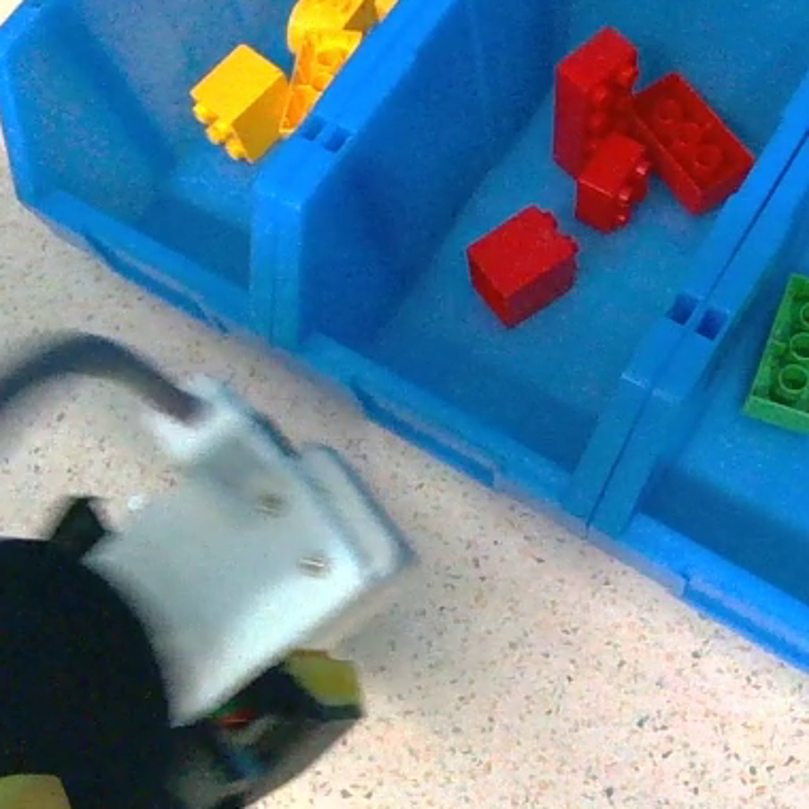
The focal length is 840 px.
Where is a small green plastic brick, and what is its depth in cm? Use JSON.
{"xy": [797, 371], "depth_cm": 35.2}
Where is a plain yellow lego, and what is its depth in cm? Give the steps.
Position in the image: (239, 98)
Edge pixels: (211, 138), (280, 69)
Apparent span = sqrt((280 - 211)**2 + (138 - 69)**2) = 98 px
True span ~ 4.9 cm
Depth = focal length * true span / apparent span = 840 * 4.9 / 98 = 42.0 cm
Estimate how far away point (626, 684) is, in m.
0.352
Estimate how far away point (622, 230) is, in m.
0.403
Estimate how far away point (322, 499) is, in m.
0.202
